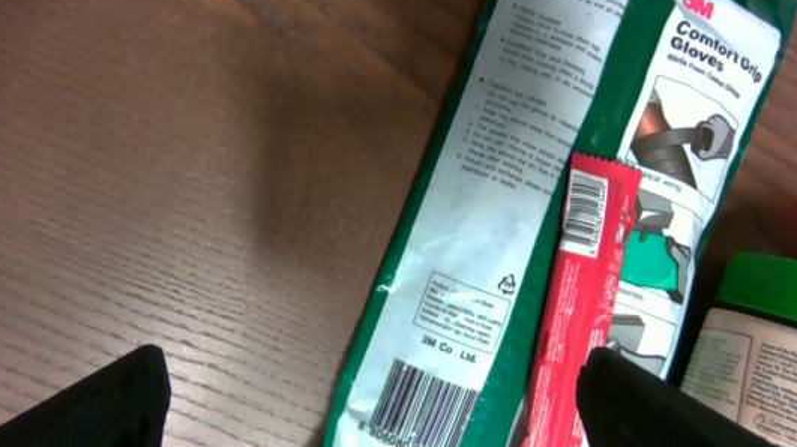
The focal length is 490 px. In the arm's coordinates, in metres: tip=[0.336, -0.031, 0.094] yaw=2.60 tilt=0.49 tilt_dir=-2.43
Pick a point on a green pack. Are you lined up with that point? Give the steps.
Green pack: at (634, 27)
Going straight down, the gripper lands at: (325, 284)
Offset right in the picture ≈ 0.124 m
Offset up in the picture ≈ 0.108 m
Picture right, in the arm's axes = (cos(yaw), sin(yaw)) = (cos(2.60), sin(2.60)) = (-0.857, 0.516)
Picture up, in the arm's axes = (-sin(yaw), cos(yaw)) = (-0.516, -0.857)
Move = offset right × picture right + offset up × picture up = 0.124 × (-0.857, 0.516) + 0.108 × (-0.516, -0.857) = (-0.162, -0.029) m
Goal = tip + move = (0.336, -0.031) + (-0.162, -0.029) = (0.174, -0.060) m
Distance to move = √((-0.162)² + (-0.029)²) = 0.165 m
Lined up (within 0.02 m)? 0.165 ≥ 0.02, so no
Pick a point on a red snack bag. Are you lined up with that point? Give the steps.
Red snack bag: at (604, 180)
Going straight down, the gripper lands at: (325, 284)
Offset right in the picture ≈ 0.111 m
Offset up in the picture ≈ 0.043 m
Picture right, in the arm's axes = (cos(yaw), sin(yaw)) = (cos(2.60), sin(2.60)) = (-0.857, 0.516)
Picture up, in the arm's axes = (-sin(yaw), cos(yaw)) = (-0.516, -0.857)
Move = offset right × picture right + offset up × picture up = 0.111 × (-0.857, 0.516) + 0.043 × (-0.516, -0.857) = (-0.117, 0.020) m
Goal = tip + move = (0.336, -0.031) + (-0.117, 0.020) = (0.219, -0.011) m
Distance to move = √((-0.117)² + 0.020²) = 0.119 m
Lined up (within 0.02 m)? 0.119 ≥ 0.02, so no
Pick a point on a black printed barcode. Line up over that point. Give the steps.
Black printed barcode: at (424, 408)
Going straight down, the gripper lands at: (325, 284)
Offset right in the picture ≈ 0.038 m
Offset up in the picture ≈ -0.047 m
Picture right, in the arm's axes = (cos(yaw), sin(yaw)) = (cos(2.60), sin(2.60)) = (-0.857, 0.516)
Picture up, in the arm's axes = (-sin(yaw), cos(yaw)) = (-0.516, -0.857)
Move = offset right × picture right + offset up × picture up = 0.038 × (-0.857, 0.516) + (-0.047) × (-0.516, -0.857) = (-0.008, 0.060) m
Goal = tip + move = (0.336, -0.031) + (-0.008, 0.060) = (0.328, 0.029) m
Distance to move = √((-0.008)² + 0.060²) = 0.061 m
Lined up before the move (within 0.02 m)? 0.061 ≥ 0.02, so no
